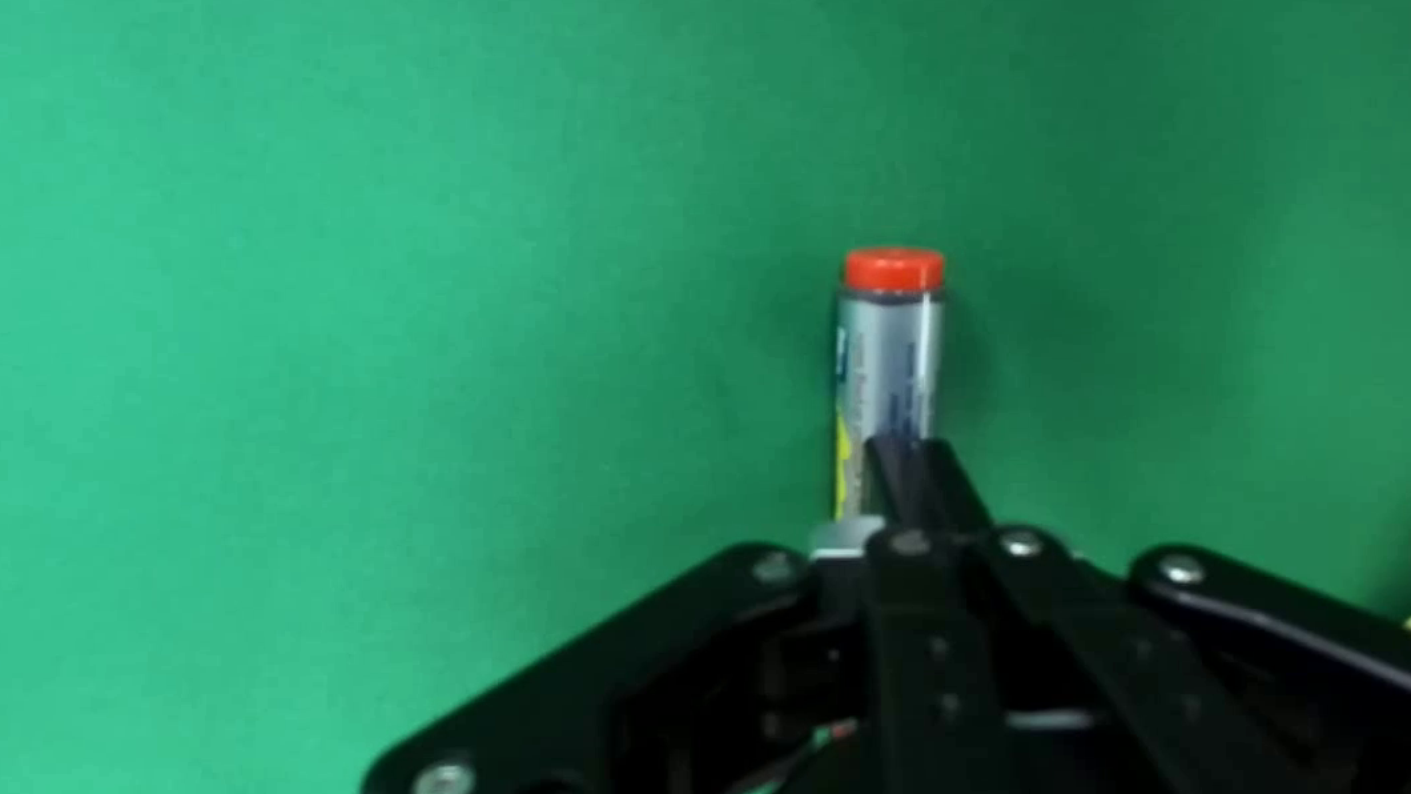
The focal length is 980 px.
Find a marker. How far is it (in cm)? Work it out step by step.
Pixel: (895, 276)
Edges: (836, 382), (936, 385)
Span in pixels = √((936 - 836)² + (385 - 382)²) = 100 px
True span ≈ 1.8 cm
Distance from the camera = focal length × true span / span in pixels = 980 × 1.8 / 100 = 17.6 cm
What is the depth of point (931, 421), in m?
0.177
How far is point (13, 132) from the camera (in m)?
0.163
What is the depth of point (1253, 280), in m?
0.185
